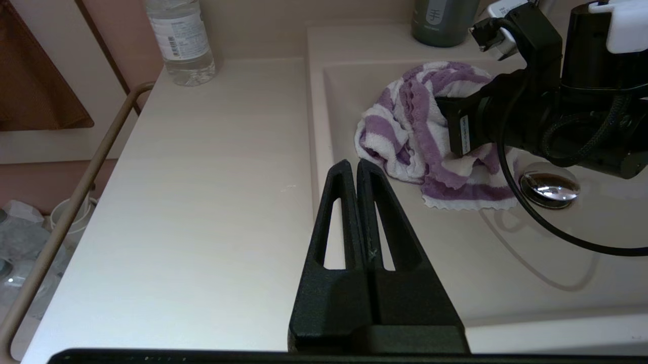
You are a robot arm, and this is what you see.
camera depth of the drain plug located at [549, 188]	0.410 m
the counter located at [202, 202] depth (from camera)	0.325 m
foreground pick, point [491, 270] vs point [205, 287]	point [205, 287]
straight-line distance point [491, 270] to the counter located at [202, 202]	0.312 m
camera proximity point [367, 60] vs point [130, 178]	point [130, 178]
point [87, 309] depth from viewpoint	0.254 m
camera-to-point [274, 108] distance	0.430 m
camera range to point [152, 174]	0.348 m
